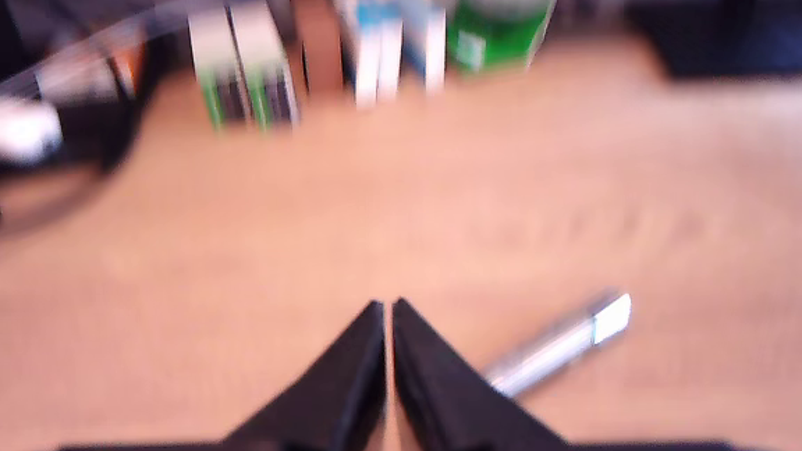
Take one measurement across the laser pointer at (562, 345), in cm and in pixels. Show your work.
Actual span ≈ 1.8 cm
Edges: (551, 327), (572, 360)
Span in the image = √((572 - 551)² + (360 - 327)²) = 39 px
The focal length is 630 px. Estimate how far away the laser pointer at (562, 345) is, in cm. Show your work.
Distance from the camera = focal length · actual span / span in the image = 630 · 1.8 / 39 = 29.1 cm
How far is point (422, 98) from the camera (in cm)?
50.2
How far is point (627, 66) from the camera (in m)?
0.511
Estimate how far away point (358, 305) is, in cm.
31.3
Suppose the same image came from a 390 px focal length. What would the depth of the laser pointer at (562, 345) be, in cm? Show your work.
Distance from the camera = focal length · actual span / span in the image = 390 · 1.8 / 39 = 18.0 cm
